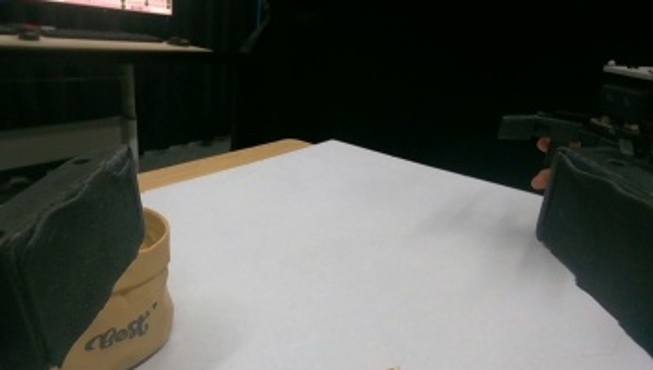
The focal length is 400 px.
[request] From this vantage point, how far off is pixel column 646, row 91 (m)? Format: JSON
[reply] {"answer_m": 0.375}
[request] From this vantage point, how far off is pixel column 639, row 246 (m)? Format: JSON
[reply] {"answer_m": 0.067}
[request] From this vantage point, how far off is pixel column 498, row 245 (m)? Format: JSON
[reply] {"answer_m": 0.435}
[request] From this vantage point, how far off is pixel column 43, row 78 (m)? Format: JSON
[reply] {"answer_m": 1.527}
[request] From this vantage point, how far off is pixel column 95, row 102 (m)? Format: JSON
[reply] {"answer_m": 1.911}
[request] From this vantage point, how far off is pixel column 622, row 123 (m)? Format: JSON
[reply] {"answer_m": 0.397}
